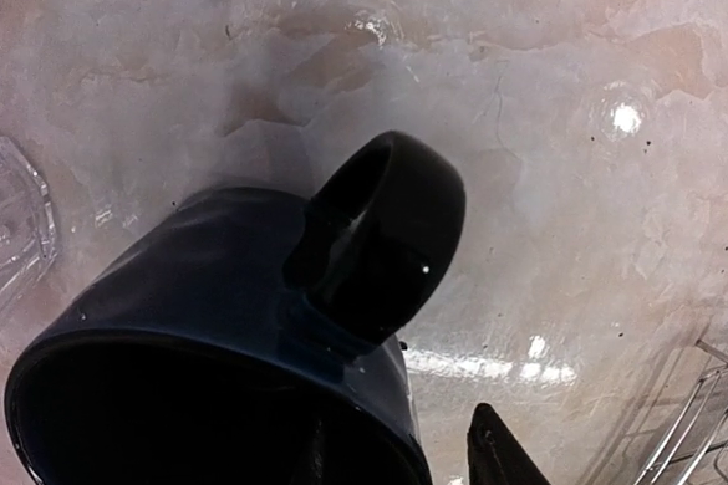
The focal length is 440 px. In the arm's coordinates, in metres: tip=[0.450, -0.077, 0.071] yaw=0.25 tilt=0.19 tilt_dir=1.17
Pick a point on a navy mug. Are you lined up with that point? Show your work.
Navy mug: at (204, 335)
Spot straight below the gripper: (375, 301)
Error right in the picture ~ -0.029 m
Error up in the picture ~ 0.045 m (measured parallel to the ground, though from here the point appears below the landing spot)
Picture right, in the arm's axes = (cos(yaw), sin(yaw)) = (cos(0.25), sin(0.25)) = (0.969, 0.247)
Picture up, in the arm's axes = (-sin(yaw), cos(yaw)) = (-0.247, 0.969)
Move = error right * picture right + error up * picture up = -0.029 * (0.969, 0.247) + 0.045 * (-0.247, 0.969) = (-0.039, 0.036) m
Goal = tip + move = (0.450, -0.077) + (-0.039, 0.036) = (0.411, -0.041) m
Length of the move = sqrt((-0.039)**2 + 0.036**2) = 0.053 m
Lined up (within 0.02 m)? 0.053 >= 0.02, so no
